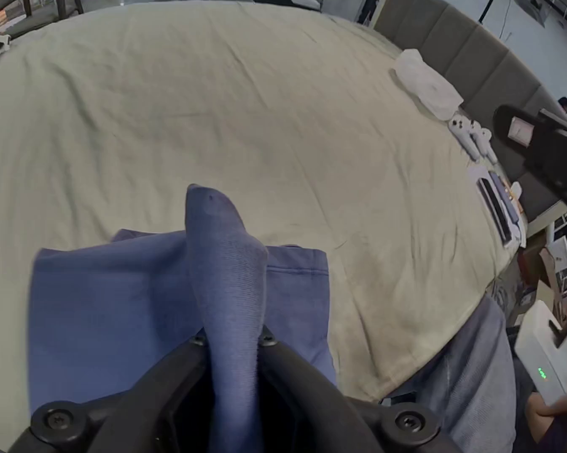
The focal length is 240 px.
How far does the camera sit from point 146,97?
259mm

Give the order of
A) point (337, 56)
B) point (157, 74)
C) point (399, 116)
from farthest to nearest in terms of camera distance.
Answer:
point (337, 56) → point (399, 116) → point (157, 74)

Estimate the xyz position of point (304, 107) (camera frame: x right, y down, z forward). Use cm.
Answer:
(3.9, -18.3, 34.2)

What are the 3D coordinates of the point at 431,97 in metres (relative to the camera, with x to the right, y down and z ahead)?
(0.412, -0.331, 0.508)

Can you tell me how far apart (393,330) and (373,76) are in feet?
1.90

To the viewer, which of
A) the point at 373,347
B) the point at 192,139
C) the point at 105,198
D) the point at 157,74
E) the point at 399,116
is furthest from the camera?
the point at 399,116

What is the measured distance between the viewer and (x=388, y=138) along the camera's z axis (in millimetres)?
382

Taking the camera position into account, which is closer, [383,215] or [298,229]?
[298,229]

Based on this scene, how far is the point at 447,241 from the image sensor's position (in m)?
0.32

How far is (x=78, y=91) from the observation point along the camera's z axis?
0.23m

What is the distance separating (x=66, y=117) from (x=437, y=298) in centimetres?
54.9

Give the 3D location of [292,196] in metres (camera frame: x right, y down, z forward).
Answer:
(0.010, -0.032, 0.255)

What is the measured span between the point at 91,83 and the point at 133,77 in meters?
0.07

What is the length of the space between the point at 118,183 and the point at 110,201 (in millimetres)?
22

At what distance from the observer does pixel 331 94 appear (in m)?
0.39

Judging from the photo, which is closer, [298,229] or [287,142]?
[298,229]

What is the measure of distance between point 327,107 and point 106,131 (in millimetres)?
332

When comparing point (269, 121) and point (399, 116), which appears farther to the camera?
point (399, 116)

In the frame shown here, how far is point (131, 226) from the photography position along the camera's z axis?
0.599 ft

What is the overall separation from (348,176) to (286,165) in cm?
8.5

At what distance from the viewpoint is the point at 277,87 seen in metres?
0.35

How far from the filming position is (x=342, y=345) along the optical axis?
0.669ft

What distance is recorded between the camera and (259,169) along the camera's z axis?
257 millimetres
